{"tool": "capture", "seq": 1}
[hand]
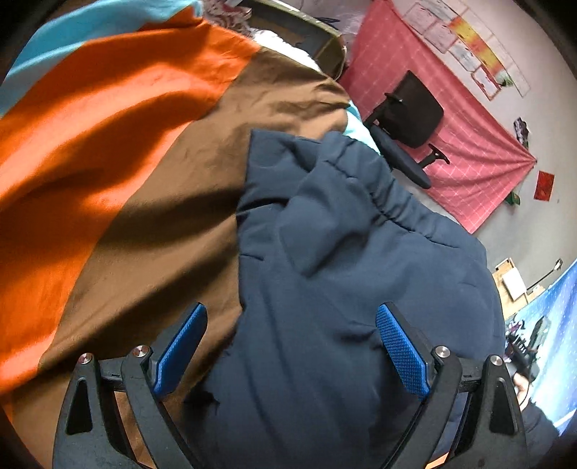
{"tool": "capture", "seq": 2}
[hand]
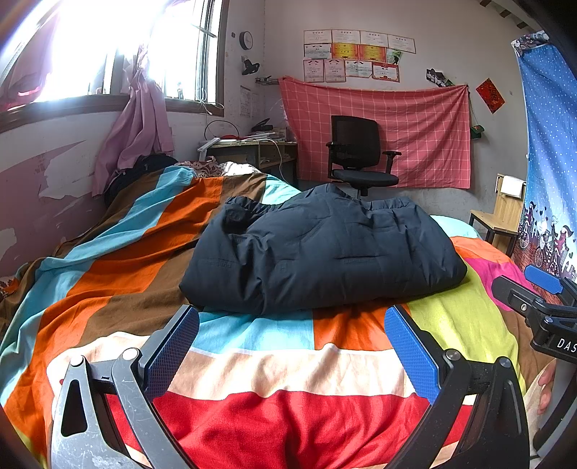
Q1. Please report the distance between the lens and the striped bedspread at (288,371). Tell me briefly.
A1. 23.9 cm.

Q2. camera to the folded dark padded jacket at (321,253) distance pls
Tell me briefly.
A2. Maybe 33.2 cm.

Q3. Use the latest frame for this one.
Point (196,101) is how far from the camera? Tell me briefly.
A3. Maybe 102.8 cm.

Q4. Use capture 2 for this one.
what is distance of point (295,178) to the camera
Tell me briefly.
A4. Looks like 209.7 cm.

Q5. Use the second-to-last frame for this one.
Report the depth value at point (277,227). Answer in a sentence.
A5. Point (277,227) sits about 15.6 cm away.

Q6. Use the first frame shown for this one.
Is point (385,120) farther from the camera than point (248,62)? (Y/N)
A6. Y

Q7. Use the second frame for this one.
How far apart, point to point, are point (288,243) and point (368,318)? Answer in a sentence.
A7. It's about 18.1 cm.

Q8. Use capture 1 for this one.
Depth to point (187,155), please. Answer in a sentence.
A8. Point (187,155) sits about 16.6 cm away.

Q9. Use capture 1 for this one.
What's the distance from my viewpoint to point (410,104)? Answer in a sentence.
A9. The depth is 107.3 cm.

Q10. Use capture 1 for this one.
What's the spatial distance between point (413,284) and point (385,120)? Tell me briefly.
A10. 146.5 cm

